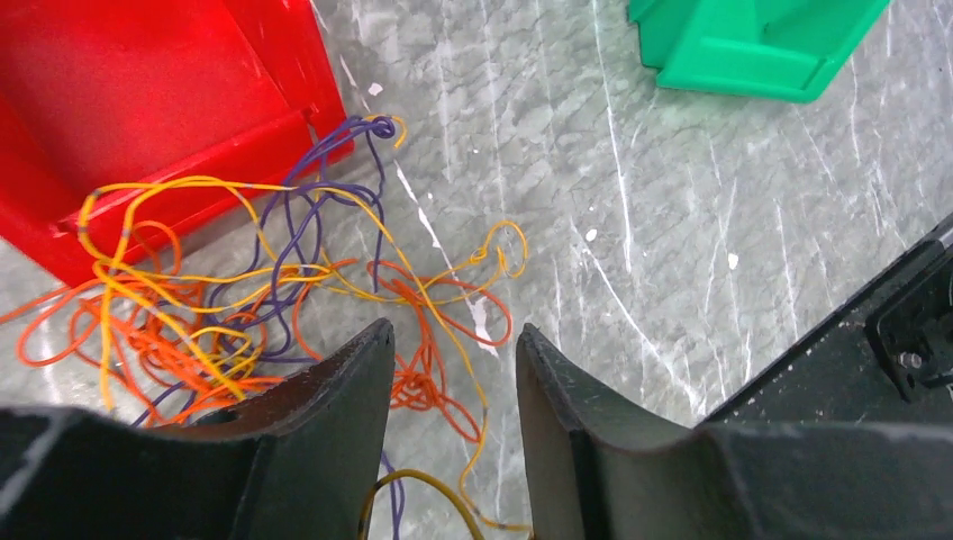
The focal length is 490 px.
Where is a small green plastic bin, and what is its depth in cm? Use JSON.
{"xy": [743, 47], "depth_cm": 27.1}
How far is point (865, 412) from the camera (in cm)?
33.7
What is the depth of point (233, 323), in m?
0.217
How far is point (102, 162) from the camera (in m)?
0.204
